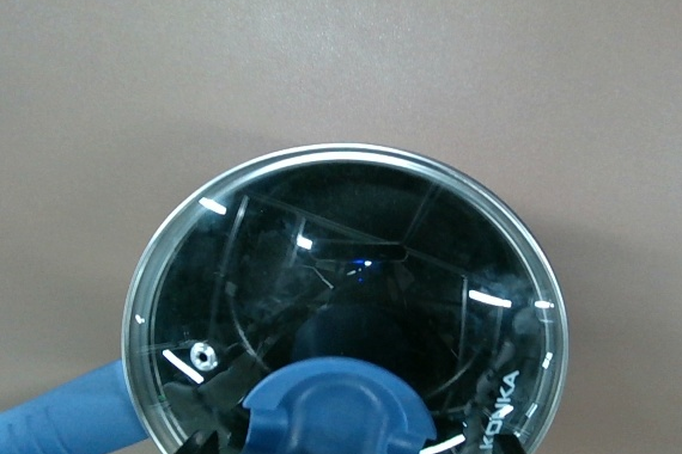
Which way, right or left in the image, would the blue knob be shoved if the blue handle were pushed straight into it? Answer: Right.
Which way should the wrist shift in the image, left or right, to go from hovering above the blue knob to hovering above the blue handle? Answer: Left.
